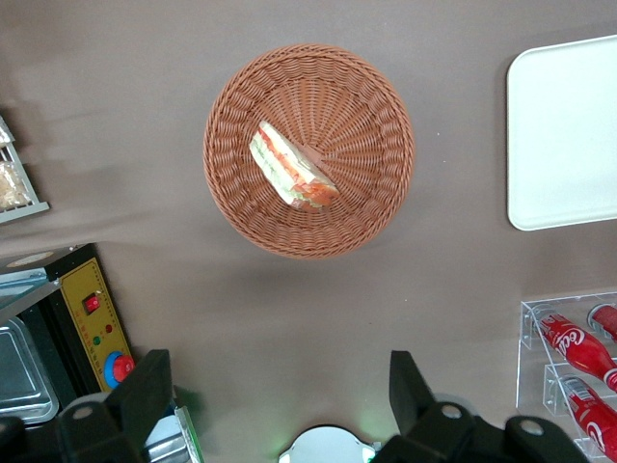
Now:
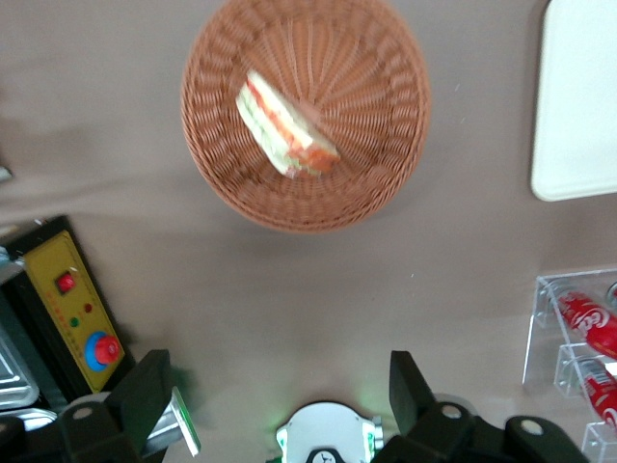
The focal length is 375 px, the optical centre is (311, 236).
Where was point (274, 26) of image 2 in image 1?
[282, 85]
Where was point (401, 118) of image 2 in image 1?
[390, 159]
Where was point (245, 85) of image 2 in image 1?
[257, 132]
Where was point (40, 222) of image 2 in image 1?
[71, 248]
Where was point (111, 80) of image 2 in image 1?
[143, 128]
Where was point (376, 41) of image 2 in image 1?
[368, 96]
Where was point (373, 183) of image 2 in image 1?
[367, 215]
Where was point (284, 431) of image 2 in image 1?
[287, 456]
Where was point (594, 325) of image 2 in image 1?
[572, 343]
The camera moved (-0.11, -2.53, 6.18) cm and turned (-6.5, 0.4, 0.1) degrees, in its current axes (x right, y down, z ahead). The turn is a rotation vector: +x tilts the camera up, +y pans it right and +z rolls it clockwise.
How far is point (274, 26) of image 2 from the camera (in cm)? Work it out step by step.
Match in image 1: (282, 85)
Lens distortion: small
With the camera's turn undone = (282, 85) rotated by (6.5, -0.4, -0.1) degrees = (277, 33)
Disparity in y = 33 - 26 = 7 px, too small to triangulate
Depth by eye ≈ 44.1 cm
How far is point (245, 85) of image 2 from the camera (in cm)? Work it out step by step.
Match in image 1: (257, 132)
Lens distortion: small
With the camera's turn undone = (257, 132) rotated by (6.5, -0.4, -0.1) degrees = (252, 84)
Disparity in x = 252 - 245 = 7 px, too small to triangulate
Depth by eye ≈ 45.9 cm
